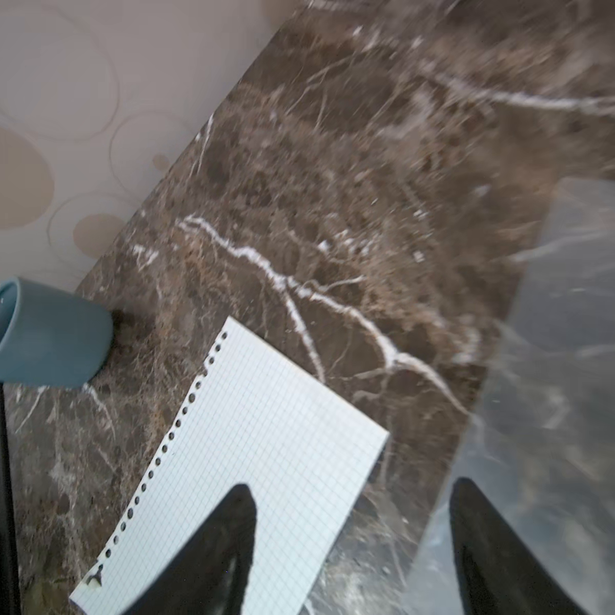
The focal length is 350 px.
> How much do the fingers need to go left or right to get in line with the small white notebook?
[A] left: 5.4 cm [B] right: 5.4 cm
[A] left: 5.4 cm
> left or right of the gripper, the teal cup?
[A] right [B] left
[B] left
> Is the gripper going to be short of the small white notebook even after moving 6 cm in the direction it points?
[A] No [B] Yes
[B] Yes
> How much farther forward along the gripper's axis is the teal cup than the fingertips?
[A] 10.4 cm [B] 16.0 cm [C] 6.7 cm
[B] 16.0 cm
